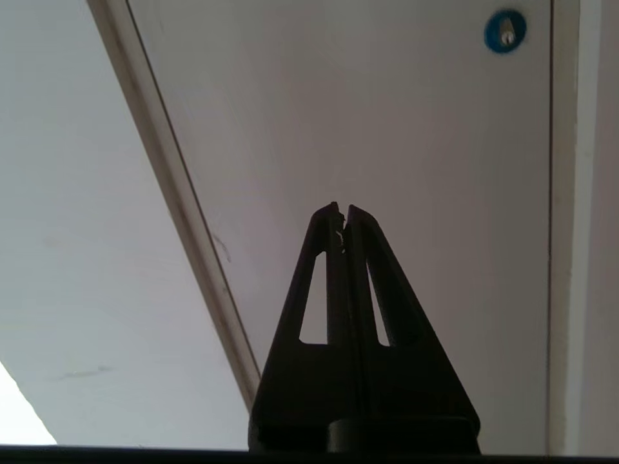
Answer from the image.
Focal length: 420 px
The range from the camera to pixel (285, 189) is 24.3 in.
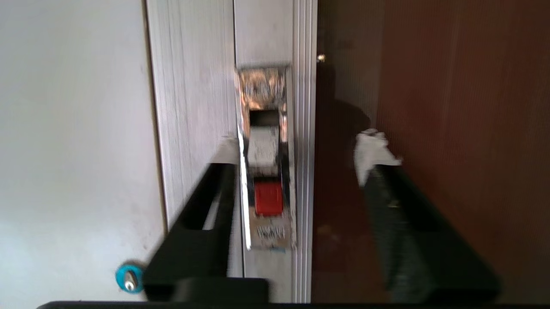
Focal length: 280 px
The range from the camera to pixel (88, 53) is 13.4 in.
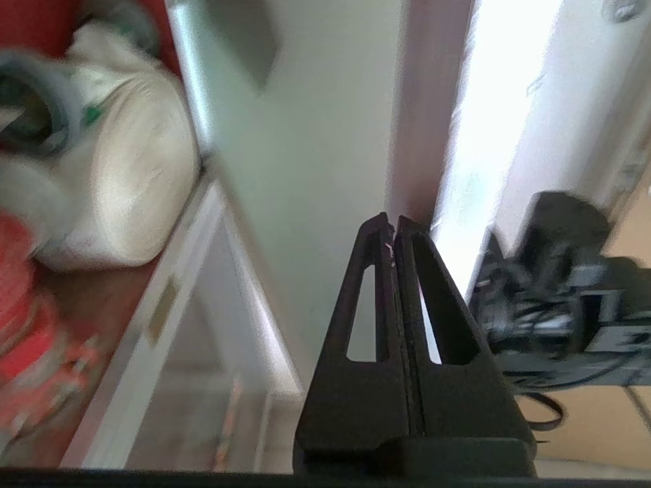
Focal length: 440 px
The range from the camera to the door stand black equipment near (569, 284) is 11.7 in.
